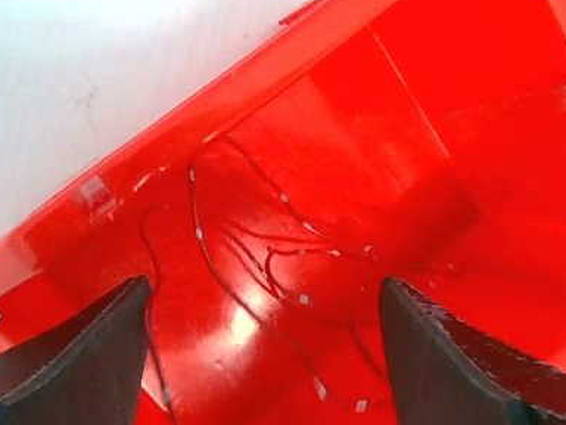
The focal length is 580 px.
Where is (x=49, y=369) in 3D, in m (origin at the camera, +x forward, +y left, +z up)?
(0.086, 0.035, -0.024)

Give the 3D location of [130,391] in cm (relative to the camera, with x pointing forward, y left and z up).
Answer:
(12.8, 3.4, -4.0)

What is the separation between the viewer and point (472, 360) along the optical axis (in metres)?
0.091

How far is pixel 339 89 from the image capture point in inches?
8.13

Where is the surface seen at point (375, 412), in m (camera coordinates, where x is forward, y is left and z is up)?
(0.186, -0.030, -0.065)

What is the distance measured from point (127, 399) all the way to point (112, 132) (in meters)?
0.091

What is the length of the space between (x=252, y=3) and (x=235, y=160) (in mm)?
53

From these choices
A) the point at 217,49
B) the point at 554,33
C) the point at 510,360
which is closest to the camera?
the point at 510,360

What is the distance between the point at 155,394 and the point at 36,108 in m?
0.102

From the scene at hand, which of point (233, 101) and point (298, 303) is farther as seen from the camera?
point (298, 303)

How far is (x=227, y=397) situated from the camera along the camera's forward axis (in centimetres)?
20.3

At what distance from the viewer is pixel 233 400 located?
0.204 metres

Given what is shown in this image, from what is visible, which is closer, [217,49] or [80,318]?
[80,318]

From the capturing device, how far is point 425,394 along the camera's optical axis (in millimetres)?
110

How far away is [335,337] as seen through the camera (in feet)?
0.702

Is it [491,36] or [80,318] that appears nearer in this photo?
[80,318]

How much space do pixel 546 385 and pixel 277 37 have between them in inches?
3.29

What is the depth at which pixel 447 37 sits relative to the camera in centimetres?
17.9

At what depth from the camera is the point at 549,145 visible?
17.4cm

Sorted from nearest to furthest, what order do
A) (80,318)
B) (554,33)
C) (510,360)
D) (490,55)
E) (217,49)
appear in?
(510,360), (80,318), (554,33), (490,55), (217,49)

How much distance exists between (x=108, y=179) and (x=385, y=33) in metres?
0.125

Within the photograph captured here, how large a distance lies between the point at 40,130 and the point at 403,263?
0.446 ft

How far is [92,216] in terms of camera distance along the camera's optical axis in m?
0.117
